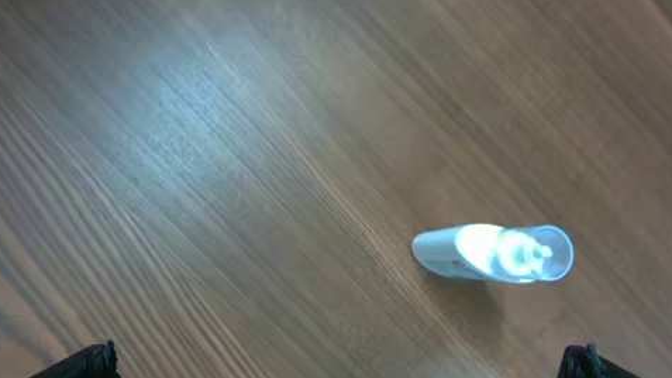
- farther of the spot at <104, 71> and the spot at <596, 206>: the spot at <596, 206>
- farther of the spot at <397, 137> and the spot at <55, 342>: the spot at <397, 137>
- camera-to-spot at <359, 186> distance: 15 inches
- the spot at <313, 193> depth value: 14 inches
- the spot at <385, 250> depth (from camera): 14 inches
